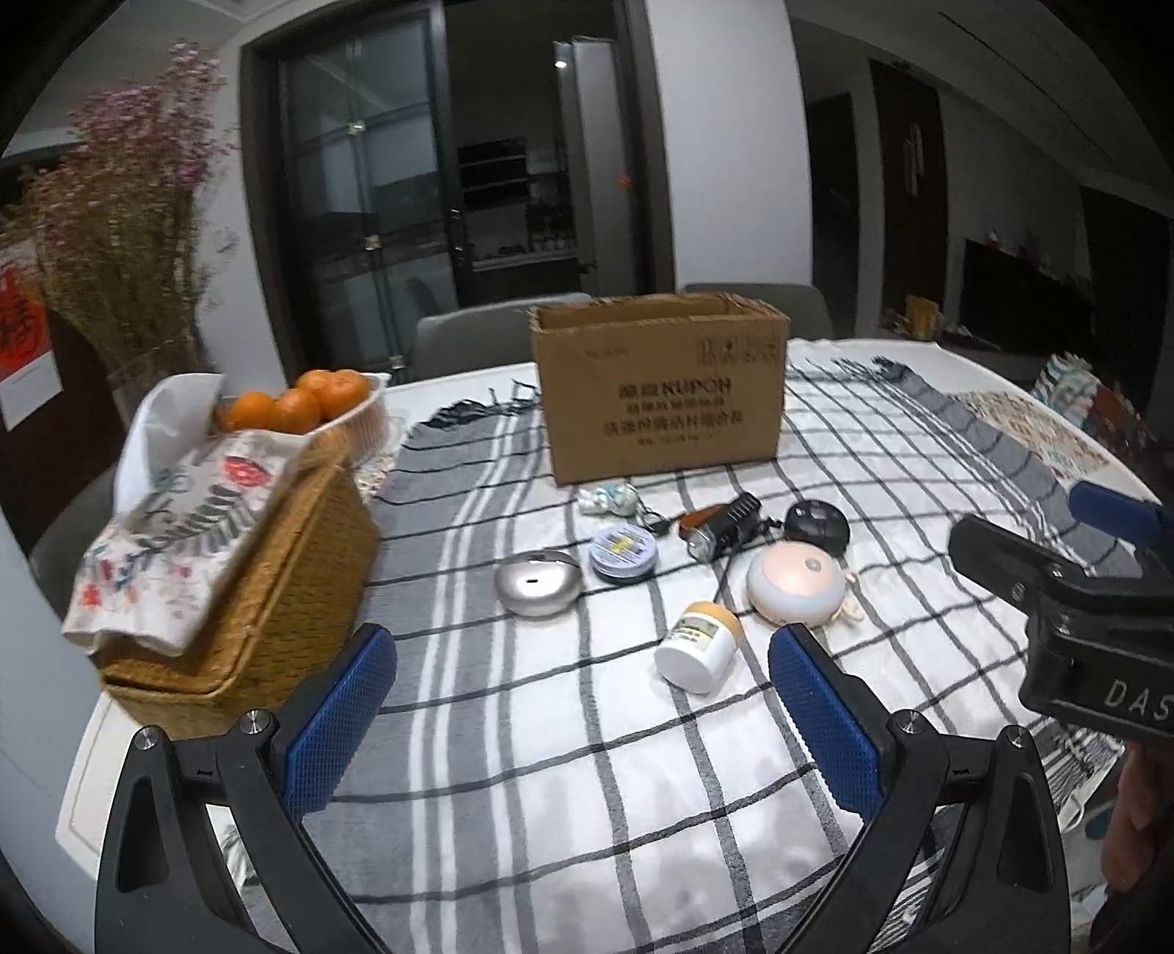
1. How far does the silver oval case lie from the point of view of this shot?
295 mm
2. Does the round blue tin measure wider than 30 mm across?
yes
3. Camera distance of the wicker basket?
209 mm
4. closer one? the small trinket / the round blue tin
the round blue tin
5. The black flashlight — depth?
322 mm
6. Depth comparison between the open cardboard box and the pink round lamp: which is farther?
the open cardboard box
